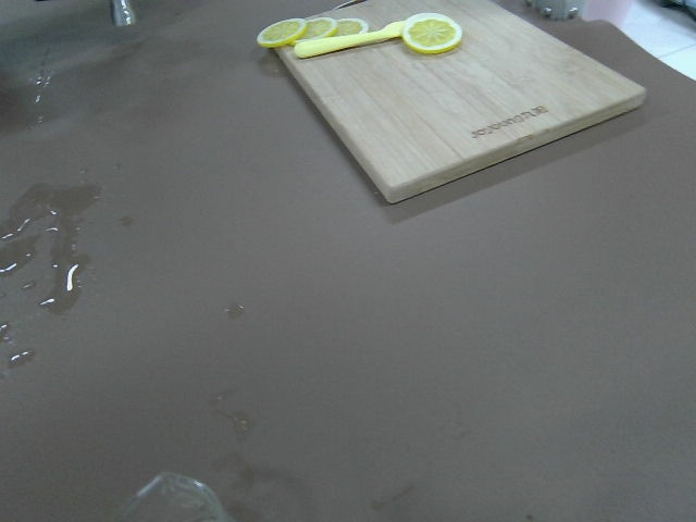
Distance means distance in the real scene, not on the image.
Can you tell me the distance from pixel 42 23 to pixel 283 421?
760mm

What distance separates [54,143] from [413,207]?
37.9 cm

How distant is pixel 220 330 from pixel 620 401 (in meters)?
0.239

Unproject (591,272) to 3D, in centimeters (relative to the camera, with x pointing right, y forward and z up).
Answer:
(15.6, 32.4, -0.8)

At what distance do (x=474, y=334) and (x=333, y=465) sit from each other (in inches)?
4.45

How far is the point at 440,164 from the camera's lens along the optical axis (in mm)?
385

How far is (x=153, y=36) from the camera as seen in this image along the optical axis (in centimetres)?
65.5

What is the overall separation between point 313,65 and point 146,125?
0.181 m

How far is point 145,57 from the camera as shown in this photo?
0.618 m

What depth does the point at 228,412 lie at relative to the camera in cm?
29.0

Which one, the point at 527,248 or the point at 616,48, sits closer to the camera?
the point at 527,248

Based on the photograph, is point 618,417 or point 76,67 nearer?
point 618,417

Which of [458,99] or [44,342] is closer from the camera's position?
[44,342]

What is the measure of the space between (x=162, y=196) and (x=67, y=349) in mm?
152

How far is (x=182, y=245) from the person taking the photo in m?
0.387

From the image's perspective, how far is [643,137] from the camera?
1.327ft

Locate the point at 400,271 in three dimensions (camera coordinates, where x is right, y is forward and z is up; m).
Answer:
(0.035, 0.343, -0.008)

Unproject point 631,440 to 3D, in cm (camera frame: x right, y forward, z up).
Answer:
(14.2, 25.3, -9.2)

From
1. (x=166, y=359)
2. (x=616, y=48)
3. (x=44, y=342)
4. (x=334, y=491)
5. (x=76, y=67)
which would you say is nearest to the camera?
(x=334, y=491)

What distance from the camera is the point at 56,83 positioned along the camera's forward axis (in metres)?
0.601

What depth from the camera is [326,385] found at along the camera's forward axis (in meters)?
0.294

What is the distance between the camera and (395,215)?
0.379 m

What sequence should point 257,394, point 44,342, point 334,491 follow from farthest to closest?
point 44,342 → point 257,394 → point 334,491
